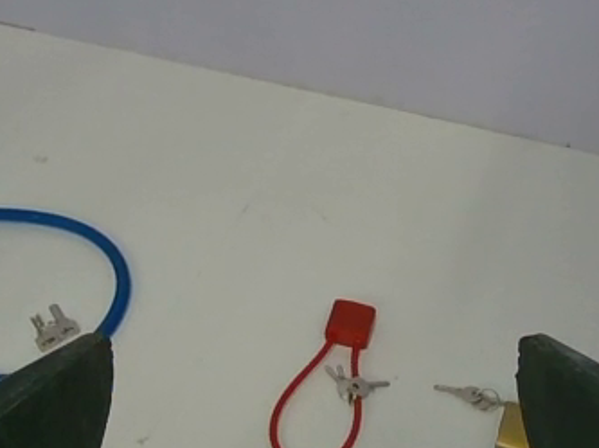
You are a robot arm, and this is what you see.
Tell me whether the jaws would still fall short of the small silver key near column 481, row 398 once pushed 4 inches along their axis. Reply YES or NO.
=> YES
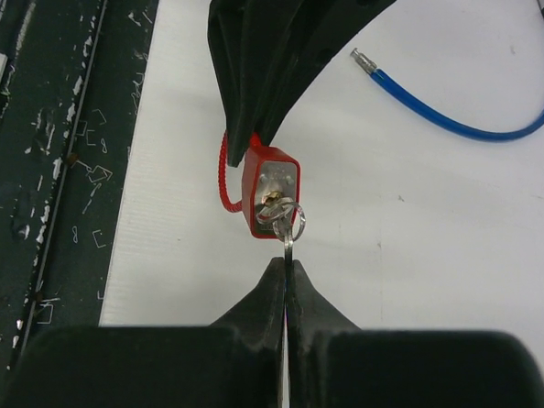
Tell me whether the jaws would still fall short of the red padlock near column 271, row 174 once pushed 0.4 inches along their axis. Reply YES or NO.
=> YES
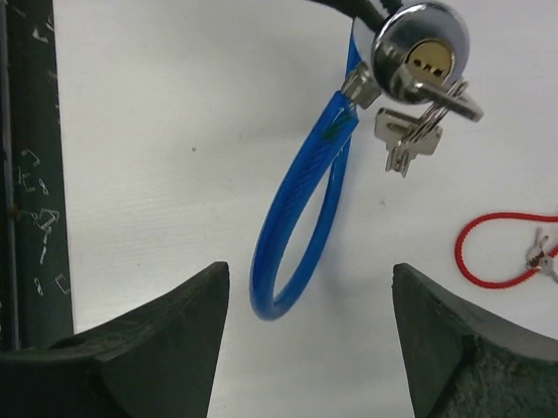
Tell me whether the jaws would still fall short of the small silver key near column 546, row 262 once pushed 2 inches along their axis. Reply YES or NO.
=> YES
